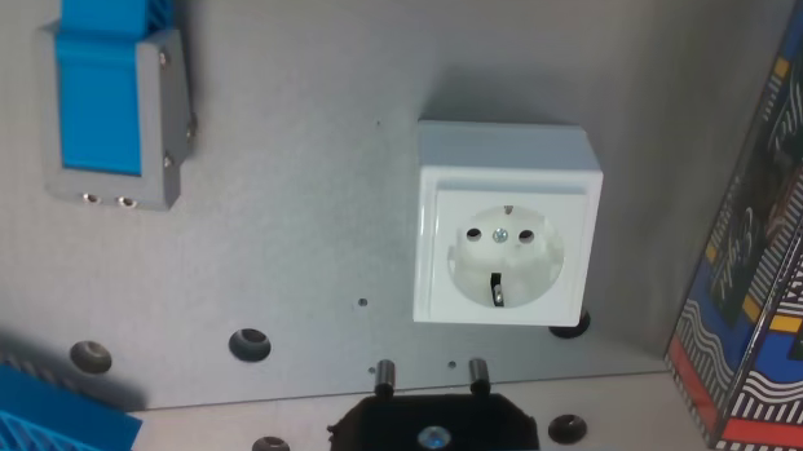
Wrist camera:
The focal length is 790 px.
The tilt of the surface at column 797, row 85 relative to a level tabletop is 88 deg.
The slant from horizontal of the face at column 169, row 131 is 88 deg.
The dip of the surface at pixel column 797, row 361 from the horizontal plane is 2 deg.
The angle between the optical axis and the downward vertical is 25 deg.
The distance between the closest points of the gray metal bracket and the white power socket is 8.2 cm.
